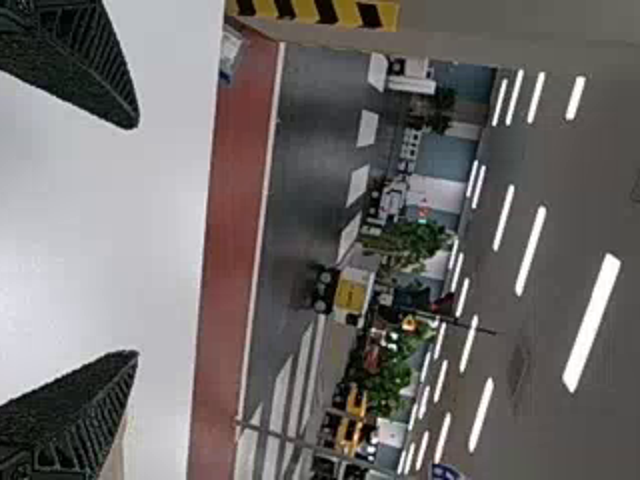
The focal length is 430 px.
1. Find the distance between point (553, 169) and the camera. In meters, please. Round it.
5.88 m
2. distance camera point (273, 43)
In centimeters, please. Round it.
271 cm
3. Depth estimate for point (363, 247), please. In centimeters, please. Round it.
871 cm
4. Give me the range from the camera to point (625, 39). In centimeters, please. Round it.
157 cm
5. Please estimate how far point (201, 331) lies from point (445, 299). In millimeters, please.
4683 mm
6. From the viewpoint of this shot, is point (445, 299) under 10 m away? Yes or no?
yes
